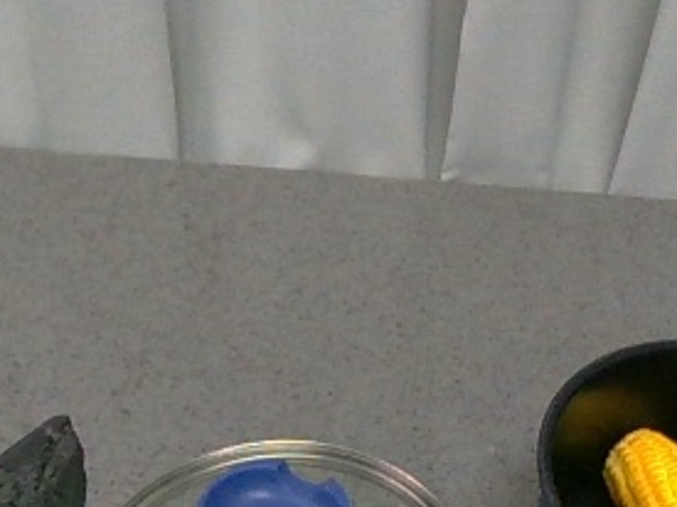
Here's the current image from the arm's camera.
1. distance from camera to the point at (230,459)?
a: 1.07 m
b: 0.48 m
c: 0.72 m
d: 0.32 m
b: 0.48 m
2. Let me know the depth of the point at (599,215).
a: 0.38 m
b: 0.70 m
b: 0.70 m
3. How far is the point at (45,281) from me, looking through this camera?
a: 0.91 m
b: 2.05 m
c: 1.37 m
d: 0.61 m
d: 0.61 m
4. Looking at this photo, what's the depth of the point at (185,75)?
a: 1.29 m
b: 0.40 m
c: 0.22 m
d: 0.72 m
d: 0.72 m
